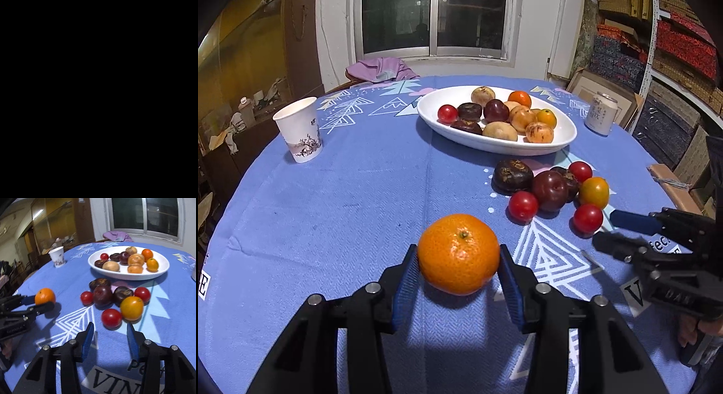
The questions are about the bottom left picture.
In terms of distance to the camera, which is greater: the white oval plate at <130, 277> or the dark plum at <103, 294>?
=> the white oval plate
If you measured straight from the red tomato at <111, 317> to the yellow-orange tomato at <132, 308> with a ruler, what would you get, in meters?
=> around 0.032 m
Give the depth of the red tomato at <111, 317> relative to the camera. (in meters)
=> around 0.129 m
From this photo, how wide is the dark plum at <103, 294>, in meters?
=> around 0.034 m
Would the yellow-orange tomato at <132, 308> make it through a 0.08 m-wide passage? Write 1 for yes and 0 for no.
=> 1
